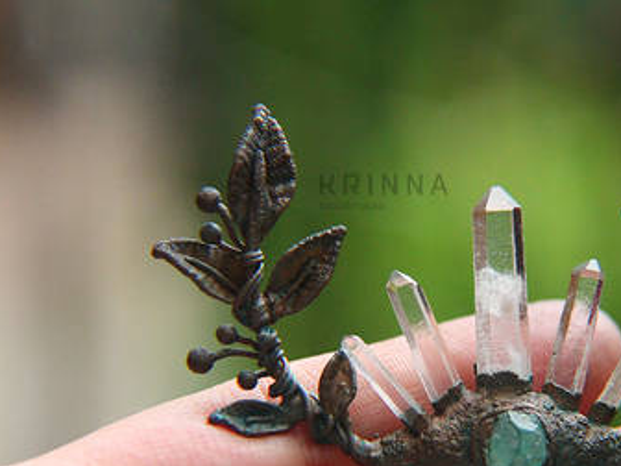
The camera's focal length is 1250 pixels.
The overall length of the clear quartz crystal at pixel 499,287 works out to 25 millimeters.
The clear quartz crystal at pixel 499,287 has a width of 7 millimeters.
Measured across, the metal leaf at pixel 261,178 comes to 9 millimeters.
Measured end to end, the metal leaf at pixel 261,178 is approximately 19 millimeters.
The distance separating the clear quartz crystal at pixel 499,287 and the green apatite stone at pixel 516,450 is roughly 22 millimeters.
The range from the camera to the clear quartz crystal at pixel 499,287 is 170 millimeters.
